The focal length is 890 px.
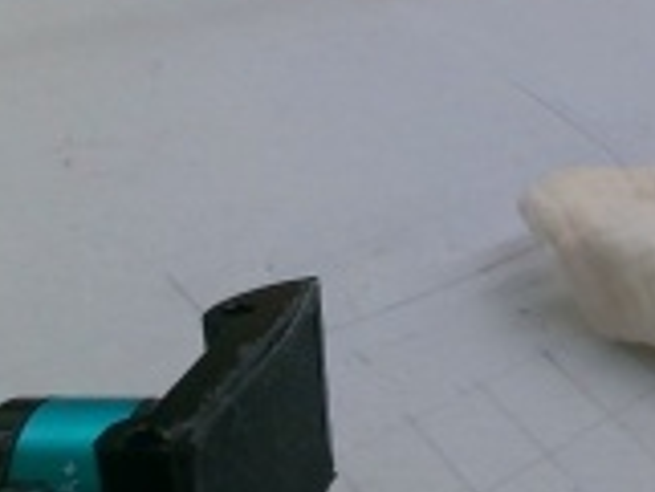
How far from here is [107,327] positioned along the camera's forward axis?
22.0 cm

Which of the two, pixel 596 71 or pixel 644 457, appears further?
pixel 596 71

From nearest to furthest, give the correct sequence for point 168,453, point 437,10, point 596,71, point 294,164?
point 168,453
point 294,164
point 596,71
point 437,10

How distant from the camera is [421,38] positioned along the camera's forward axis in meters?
0.345

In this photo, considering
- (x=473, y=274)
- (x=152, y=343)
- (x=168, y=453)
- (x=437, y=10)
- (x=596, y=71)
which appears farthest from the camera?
(x=437, y=10)

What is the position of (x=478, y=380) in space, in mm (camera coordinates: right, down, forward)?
(35, 32, 205)

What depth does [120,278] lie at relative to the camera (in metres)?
0.233

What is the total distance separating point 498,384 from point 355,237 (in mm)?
64

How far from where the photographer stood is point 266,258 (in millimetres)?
240

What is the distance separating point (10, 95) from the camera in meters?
0.301

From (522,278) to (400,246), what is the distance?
0.035 metres

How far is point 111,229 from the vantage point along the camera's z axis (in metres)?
0.248

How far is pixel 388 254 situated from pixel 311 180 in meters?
0.040

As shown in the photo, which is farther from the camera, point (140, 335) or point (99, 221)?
point (99, 221)

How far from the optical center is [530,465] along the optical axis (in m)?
0.184

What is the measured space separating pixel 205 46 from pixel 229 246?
0.375 feet

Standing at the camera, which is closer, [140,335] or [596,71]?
[140,335]

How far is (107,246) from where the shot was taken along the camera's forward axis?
0.243 meters

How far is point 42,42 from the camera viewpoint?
0.329m

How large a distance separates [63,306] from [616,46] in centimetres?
23.5

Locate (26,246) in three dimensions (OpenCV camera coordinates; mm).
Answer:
(-73, 1, 243)

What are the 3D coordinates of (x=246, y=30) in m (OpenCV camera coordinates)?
(-0.027, -0.079, 0.343)
